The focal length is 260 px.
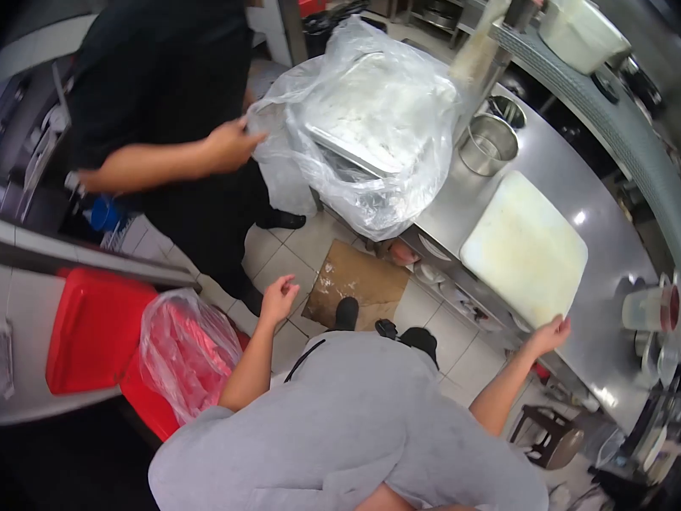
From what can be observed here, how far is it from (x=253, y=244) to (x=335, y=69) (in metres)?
1.161

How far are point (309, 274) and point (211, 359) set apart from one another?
2.357 ft

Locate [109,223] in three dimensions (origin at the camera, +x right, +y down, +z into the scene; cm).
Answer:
(-185.1, -24.6, 146.9)

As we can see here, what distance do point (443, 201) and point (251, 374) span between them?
1.938 ft

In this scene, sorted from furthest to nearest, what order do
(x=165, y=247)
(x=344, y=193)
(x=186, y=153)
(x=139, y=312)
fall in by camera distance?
(x=165, y=247) → (x=139, y=312) → (x=344, y=193) → (x=186, y=153)

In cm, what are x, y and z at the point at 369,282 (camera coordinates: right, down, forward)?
(15.3, 14.8, 140.4)

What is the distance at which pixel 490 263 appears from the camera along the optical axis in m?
0.563

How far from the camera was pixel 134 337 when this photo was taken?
80.1cm

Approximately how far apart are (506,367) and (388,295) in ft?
3.160

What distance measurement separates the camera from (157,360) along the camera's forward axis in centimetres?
86.4

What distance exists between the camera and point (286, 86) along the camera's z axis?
25.22 inches

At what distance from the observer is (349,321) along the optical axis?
1346 millimetres

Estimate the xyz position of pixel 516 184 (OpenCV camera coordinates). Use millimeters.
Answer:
(485, -197, 588)

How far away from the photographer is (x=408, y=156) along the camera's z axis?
1.976 ft

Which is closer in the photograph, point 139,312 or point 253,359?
point 253,359

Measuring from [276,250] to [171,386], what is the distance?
938mm

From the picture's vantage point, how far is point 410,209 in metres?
0.577

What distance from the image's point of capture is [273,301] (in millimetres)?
545

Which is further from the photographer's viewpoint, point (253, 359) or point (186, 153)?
point (253, 359)

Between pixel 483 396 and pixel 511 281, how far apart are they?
293 millimetres

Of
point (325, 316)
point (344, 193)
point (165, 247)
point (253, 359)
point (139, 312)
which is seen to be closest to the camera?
point (253, 359)

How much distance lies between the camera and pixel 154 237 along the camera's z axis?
1.568 metres
